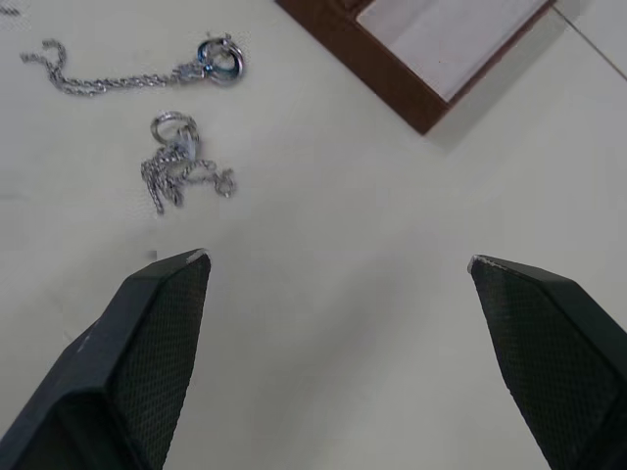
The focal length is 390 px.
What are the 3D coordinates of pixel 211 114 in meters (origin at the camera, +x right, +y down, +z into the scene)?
(-0.049, -0.057, 0.185)

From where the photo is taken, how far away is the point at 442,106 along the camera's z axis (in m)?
0.178

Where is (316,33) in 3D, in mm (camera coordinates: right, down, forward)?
(2, -104, 201)

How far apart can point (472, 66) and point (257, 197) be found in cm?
14.3

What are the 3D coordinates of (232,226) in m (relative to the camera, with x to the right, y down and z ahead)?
(-0.036, -0.002, 0.174)

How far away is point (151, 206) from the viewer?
0.171 meters

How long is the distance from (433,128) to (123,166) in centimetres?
15.6

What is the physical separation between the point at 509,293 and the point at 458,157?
134mm

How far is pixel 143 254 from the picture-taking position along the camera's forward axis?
16.5 cm

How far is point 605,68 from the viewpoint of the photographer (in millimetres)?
234

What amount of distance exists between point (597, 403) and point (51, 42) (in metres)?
0.240

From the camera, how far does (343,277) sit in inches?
6.75

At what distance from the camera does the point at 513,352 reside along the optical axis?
83mm

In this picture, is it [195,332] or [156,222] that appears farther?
[156,222]

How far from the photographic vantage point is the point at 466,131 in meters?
0.208

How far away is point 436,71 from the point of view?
0.686ft

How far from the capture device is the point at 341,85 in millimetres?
202

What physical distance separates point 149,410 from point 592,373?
2.90 inches

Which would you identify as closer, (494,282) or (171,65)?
(494,282)

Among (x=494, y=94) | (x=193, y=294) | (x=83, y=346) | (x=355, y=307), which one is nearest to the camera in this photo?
(x=83, y=346)

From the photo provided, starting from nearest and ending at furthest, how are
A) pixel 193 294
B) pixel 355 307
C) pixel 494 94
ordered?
pixel 193 294, pixel 355 307, pixel 494 94

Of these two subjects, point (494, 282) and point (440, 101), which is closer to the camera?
point (494, 282)

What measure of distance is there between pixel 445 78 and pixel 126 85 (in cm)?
16.4
